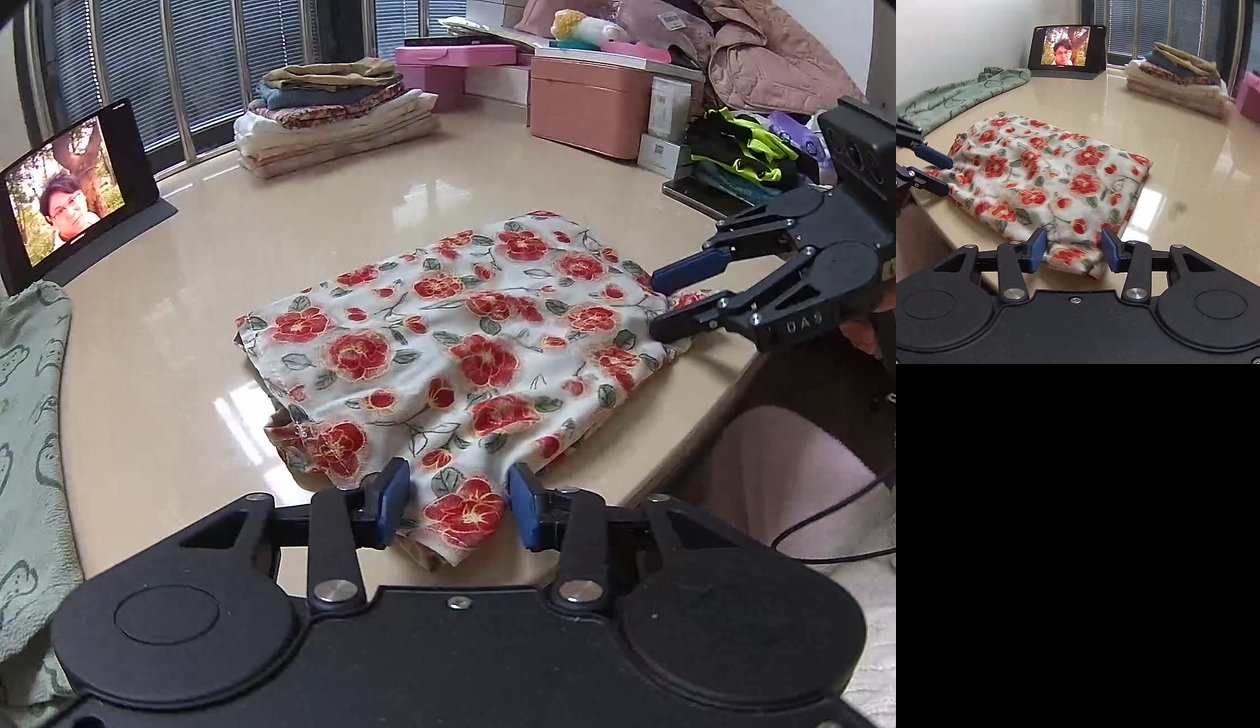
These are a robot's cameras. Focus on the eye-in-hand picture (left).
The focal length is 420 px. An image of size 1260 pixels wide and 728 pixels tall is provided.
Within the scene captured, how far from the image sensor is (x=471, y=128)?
589 mm

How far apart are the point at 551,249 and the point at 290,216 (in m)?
0.259

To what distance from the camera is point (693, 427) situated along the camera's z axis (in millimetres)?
189

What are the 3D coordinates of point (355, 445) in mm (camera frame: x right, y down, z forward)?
(-42, 31, 163)

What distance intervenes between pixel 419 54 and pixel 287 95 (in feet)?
1.115

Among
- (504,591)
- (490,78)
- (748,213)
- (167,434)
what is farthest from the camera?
(490,78)

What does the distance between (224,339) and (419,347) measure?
0.458 ft

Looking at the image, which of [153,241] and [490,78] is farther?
[490,78]

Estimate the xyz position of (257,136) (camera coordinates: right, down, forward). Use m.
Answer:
(-0.250, -0.287, 0.414)

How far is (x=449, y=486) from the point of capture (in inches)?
5.91

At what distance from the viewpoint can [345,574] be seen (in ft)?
0.211

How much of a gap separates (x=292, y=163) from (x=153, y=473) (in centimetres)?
43.5

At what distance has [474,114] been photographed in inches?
26.31

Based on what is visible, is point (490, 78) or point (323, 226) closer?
point (323, 226)

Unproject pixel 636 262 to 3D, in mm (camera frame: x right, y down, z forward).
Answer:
(137, -82, 296)

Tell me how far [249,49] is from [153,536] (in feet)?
2.694

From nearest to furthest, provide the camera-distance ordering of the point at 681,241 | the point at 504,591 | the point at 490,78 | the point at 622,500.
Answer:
1. the point at 504,591
2. the point at 622,500
3. the point at 681,241
4. the point at 490,78

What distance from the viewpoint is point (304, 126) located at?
16.94 inches

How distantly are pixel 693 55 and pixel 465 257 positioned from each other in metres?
0.733

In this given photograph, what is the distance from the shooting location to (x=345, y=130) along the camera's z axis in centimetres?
46.7

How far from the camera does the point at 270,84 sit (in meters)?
0.441

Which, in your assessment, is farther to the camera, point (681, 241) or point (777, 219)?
point (681, 241)

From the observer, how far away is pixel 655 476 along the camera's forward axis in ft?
0.573
